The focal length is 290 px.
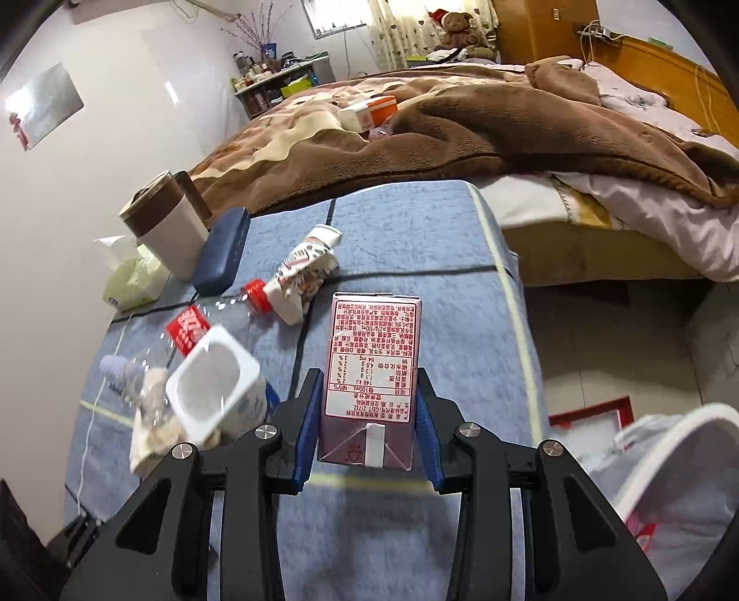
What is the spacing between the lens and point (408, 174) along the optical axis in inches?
17.69

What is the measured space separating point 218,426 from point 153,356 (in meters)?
0.210

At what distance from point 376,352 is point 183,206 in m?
0.314

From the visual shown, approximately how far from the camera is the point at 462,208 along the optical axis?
25.7 cm

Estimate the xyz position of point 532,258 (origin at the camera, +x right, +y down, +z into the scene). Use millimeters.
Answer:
(305, -88, 440)

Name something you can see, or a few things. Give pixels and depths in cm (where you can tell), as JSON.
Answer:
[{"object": "squashed patterned paper cup", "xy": [305, 272], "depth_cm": 21.5}, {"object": "bed", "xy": [462, 125], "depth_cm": 43.6}, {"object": "dark red drink carton", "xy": [372, 365], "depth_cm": 10.6}, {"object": "bag", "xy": [665, 485]}]

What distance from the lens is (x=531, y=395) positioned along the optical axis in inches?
5.70

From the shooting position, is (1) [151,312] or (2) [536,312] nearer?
(1) [151,312]

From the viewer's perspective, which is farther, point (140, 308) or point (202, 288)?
point (140, 308)

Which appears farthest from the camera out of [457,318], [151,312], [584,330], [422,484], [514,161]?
[584,330]

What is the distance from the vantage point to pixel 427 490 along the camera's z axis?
0.430 ft

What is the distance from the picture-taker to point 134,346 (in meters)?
0.287

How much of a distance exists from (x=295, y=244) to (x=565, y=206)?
0.434 m

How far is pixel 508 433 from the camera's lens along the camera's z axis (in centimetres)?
13.6

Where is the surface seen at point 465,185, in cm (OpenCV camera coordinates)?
(11.5, -13.6, 28.4)

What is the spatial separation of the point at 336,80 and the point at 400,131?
2.106 metres

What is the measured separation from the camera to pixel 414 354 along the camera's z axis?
106 millimetres

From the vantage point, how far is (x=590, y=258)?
40.3 cm
